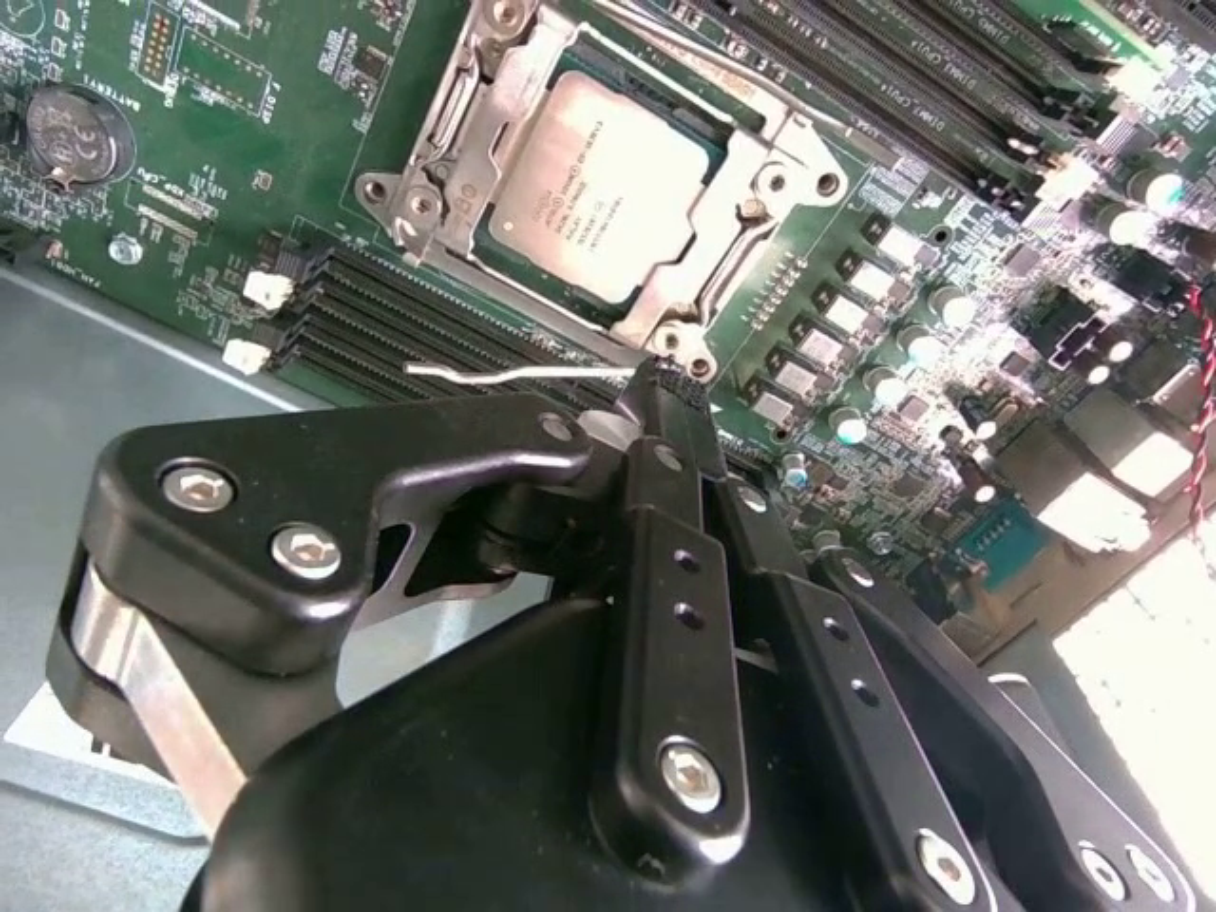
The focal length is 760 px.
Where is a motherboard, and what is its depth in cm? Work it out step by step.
Pixel: (909, 227)
Edge pixels: (133, 308), (1201, 308)
Span in pixels = 1201 - 133 = 1068 px
Real span ≈ 26.6 cm
Distance from the camera = focal length × real span / span in pixels = 760 × 26.6 / 1068 = 18.9 cm
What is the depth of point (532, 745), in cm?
7.0
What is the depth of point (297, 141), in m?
0.18
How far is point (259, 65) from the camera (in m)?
0.17
